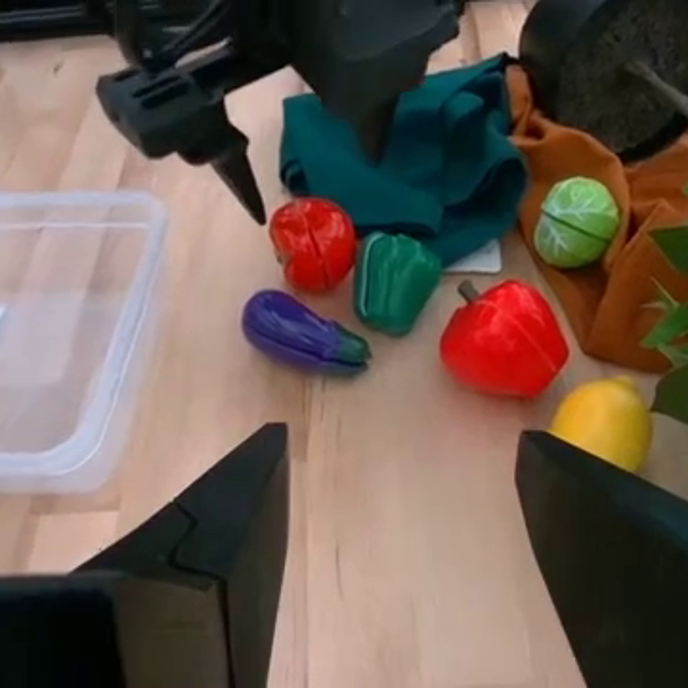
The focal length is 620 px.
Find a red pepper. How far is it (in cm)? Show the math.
Position in the image: (503, 339)
Edges: (450, 372), (557, 321)
Size in pixels = √((557 − 450)² + (372 − 321)²) = 119 px
True size ≈ 5.8 cm
Distance = focal length × true size / size in pixels = 620 × 5.8 / 119 = 30.2 cm
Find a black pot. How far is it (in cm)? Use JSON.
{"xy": [633, 48], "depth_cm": 39.7}
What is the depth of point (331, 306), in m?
0.375
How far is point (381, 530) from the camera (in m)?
0.294
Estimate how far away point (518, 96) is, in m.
0.432
